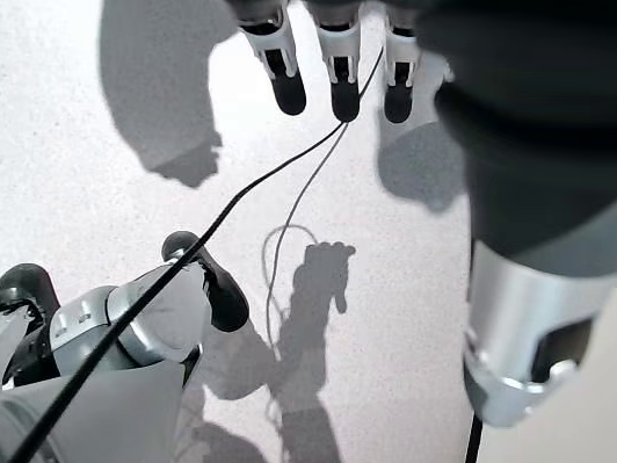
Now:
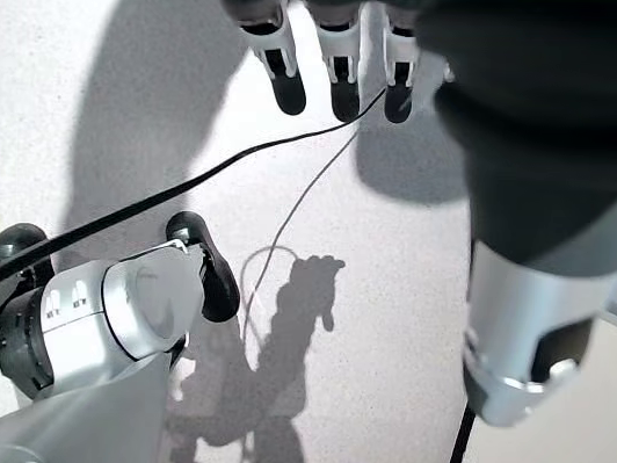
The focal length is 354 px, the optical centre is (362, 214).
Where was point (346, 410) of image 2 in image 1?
[366, 395]
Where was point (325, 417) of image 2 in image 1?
[347, 404]
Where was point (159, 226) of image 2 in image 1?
[156, 248]
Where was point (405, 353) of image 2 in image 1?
[416, 334]
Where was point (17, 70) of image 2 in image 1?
out of view
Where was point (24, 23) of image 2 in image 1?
out of view
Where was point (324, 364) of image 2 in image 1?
[339, 356]
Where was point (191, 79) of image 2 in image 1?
[164, 95]
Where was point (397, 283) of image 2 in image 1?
[400, 269]
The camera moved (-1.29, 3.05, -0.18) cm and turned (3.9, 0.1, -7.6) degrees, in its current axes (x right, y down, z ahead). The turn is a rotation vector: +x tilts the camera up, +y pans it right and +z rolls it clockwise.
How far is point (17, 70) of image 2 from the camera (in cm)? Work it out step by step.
Same point in image 1: out of view, so can't triangulate
Estimated depth: about 53.7 cm
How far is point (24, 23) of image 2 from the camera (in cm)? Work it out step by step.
Same point in image 1: out of view, so can't triangulate
Estimated depth: about 53.5 cm
